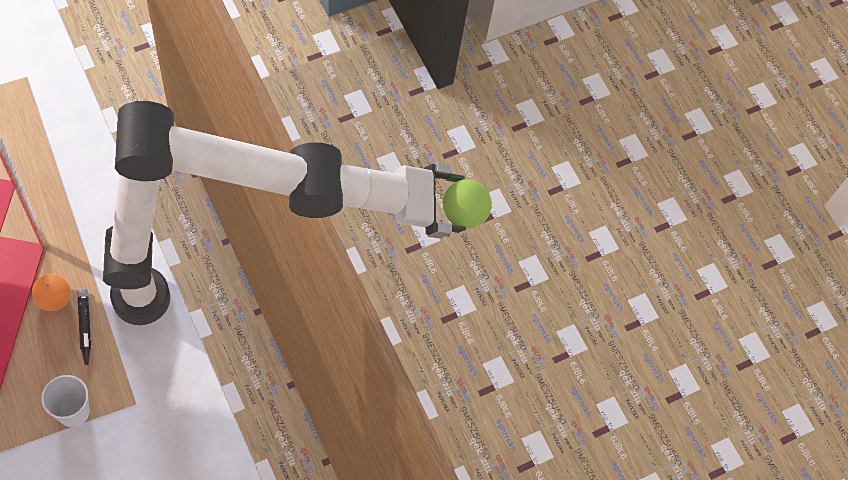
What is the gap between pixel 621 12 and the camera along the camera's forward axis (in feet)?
11.695

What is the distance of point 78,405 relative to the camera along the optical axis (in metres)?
2.080

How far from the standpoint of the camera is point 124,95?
131.25 inches

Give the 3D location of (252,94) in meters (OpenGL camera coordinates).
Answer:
(-0.277, 0.235, -2.094)

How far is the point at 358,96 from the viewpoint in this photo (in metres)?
3.388

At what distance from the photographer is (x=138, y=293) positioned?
6.807 feet

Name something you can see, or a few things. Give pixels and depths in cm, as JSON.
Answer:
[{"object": "cup", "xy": [66, 400], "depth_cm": 208.1}]

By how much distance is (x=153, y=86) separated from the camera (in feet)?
10.996

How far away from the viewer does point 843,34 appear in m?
3.593

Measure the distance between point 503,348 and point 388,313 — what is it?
0.291 m

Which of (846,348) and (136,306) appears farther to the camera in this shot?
(846,348)

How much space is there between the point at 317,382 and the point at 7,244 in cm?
74.3

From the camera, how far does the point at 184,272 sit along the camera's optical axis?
123.78 inches

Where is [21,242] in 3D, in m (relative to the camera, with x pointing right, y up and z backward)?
(-0.679, -0.004, -2.187)

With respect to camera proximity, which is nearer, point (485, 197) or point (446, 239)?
point (485, 197)

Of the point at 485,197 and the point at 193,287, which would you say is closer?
the point at 485,197

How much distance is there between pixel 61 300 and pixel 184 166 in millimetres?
546

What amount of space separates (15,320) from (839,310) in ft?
6.695
